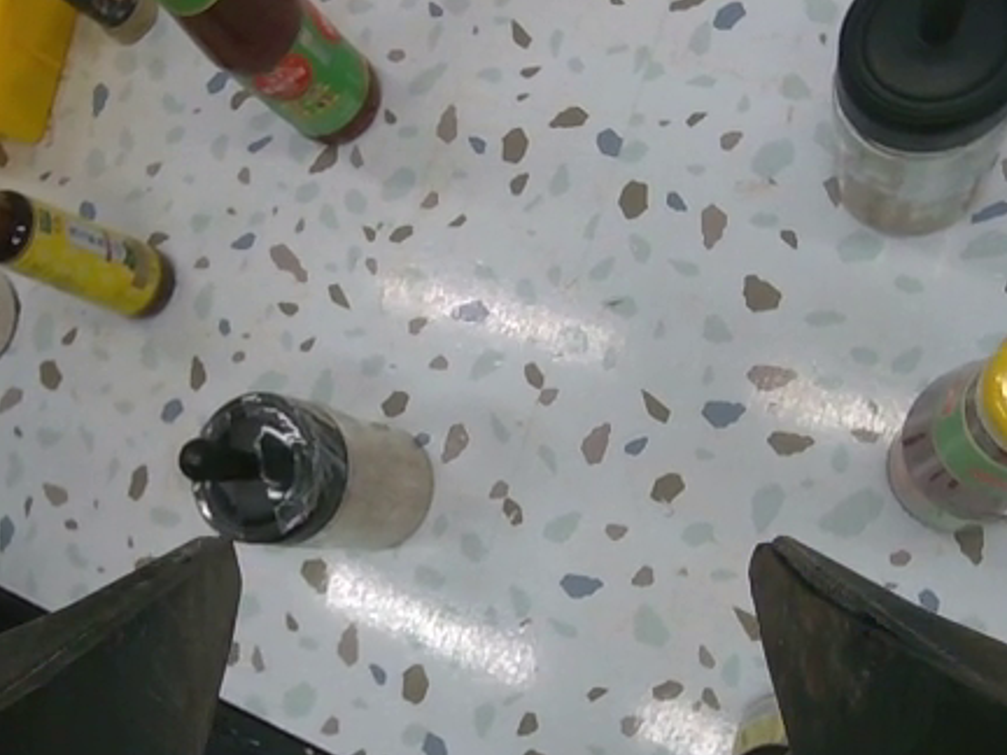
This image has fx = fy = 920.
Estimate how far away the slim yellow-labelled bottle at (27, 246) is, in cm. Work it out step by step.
True size ≈ 3.4 cm
Edges: (18, 271), (43, 206)
Size in the image = √((43 - 18)² + (271 - 206)²) = 70 px
Depth = focal length · true size / size in the image = 920 · 3.4 / 70 = 44.7 cm
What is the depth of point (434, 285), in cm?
47.5
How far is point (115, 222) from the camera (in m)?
0.554
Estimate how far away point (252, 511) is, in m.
0.365
